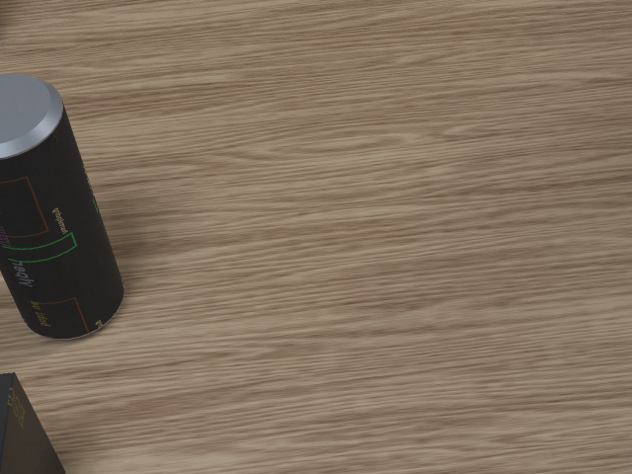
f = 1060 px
the can at (33, 202) depth value ... 45.8 centimeters
the surface at (574, 332) depth from viewpoint ... 51.6 centimeters
the surface at (95, 459) depth (from camera) ... 48.9 centimeters
dist the surface at (69, 260) to the can at (33, 202) ... 4.2 centimeters
lens-to-surface at (583, 465) distance ... 46.8 centimeters
est. distance the surface at (95, 459) to the surface at (107, 242) ... 10.3 centimeters
